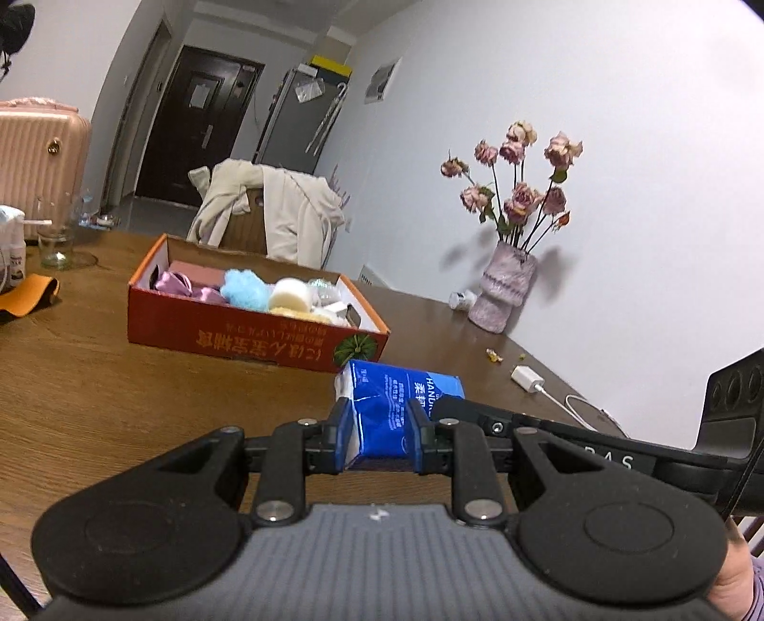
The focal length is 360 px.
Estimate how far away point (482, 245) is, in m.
1.147
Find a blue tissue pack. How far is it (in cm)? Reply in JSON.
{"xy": [377, 391], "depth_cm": 15.9}
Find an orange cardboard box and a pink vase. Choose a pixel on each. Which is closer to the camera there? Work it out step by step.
Orange cardboard box: pixel (160, 320), depth ~ 34.0 cm
Pink vase: pixel (505, 283), depth ~ 89.7 cm
Depths: 34.0 < 89.7
Closer: orange cardboard box
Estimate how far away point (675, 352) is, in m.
0.566
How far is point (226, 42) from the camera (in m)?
3.196
